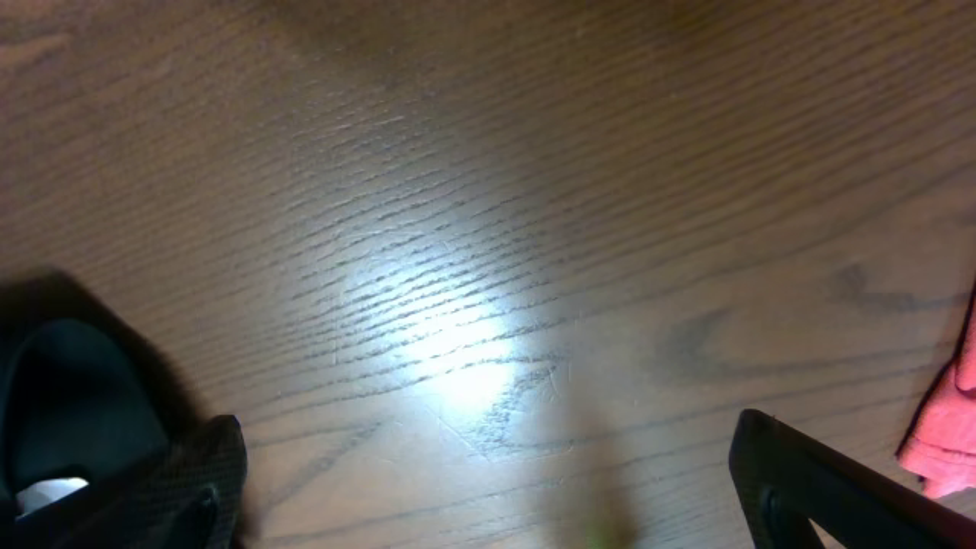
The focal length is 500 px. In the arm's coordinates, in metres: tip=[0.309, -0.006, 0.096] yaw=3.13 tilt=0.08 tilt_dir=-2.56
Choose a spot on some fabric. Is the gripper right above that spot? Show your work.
Fabric: at (937, 455)
Where the gripper would land: (466, 259)
Offset right in the image ~ 0.231 m
Offset up in the image ~ -0.106 m
Image right, in the arm's axes = (cos(yaw), sin(yaw)) = (cos(3.13), sin(3.13)) = (-1.000, 0.012)
Image up, in the arm's axes = (-sin(yaw), cos(yaw)) = (-0.012, -1.000)
Move = offset right * image right + offset up * image up = 0.231 * (-1.000, 0.012) + (-0.106) * (-0.012, -1.000) = (-0.230, 0.109) m
Target = tip + move = (0.309, -0.006) + (-0.230, 0.109) = (0.079, 0.103) m
Distance to move = sqrt((-0.230)**2 + 0.109**2) = 0.255 m
Lined up (within 0.02 m)? 0.255 >= 0.02, so no
